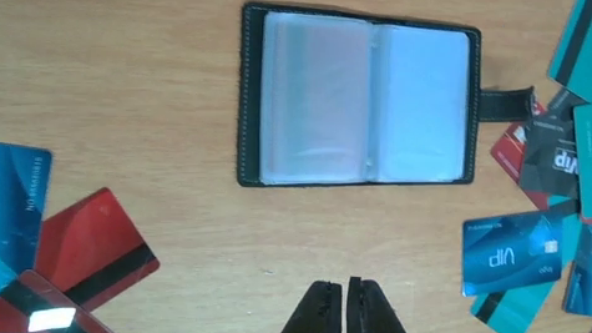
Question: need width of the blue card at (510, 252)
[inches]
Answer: Probably around 2.0in.

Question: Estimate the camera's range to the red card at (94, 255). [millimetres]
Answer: Around 256mm.

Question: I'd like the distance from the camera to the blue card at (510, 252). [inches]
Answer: Approximately 13.6in.

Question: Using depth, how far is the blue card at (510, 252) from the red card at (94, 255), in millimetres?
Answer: About 267mm apart.

